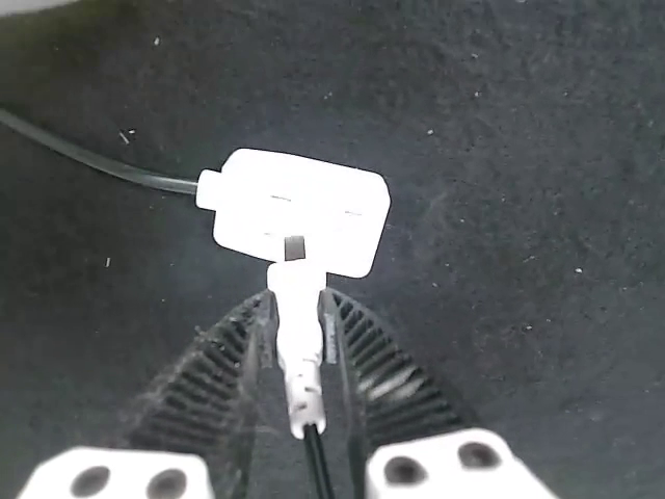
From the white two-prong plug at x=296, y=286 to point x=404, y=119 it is 2.4 inches.
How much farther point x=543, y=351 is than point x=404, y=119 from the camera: 1.6 inches.
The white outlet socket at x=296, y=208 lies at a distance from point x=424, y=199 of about 1.8 inches.
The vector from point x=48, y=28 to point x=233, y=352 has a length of 4.2 inches.
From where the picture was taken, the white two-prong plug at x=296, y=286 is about 5.0 inches away.
